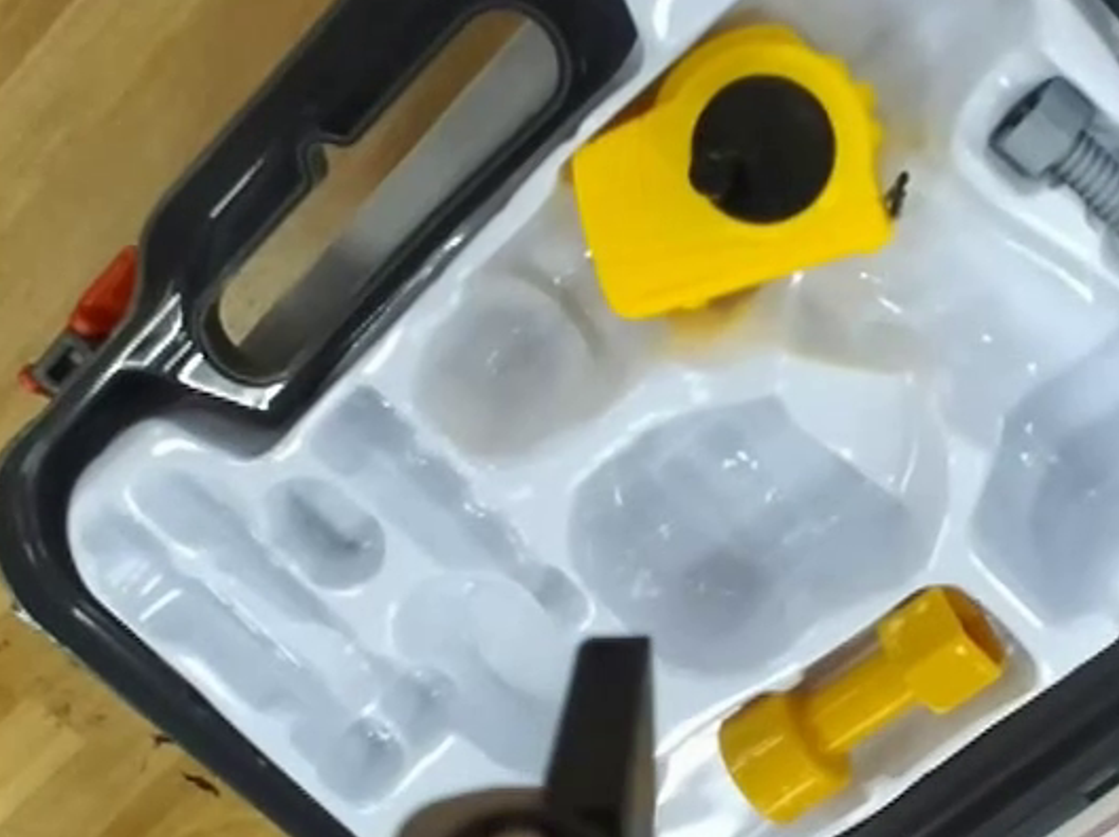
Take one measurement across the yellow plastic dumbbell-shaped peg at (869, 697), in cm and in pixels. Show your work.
Physical size ≈ 6.9 cm
Opposite edges: (737, 785), (988, 620)
Apparent size = sqrt((988 - 737)^2 + (785 - 620)^2) = 300 px
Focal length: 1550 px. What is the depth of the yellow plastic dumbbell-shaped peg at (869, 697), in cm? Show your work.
Depth = focal length * physical size / apparent size = 1550 * 6.9 / 300 = 35.6 cm
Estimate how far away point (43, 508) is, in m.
0.362
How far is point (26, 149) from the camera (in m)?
0.479
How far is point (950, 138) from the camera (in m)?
0.306
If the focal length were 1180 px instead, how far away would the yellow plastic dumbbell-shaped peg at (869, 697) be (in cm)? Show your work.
Depth = focal length * physical size / apparent size = 1180 * 6.9 / 300 = 27.1 cm
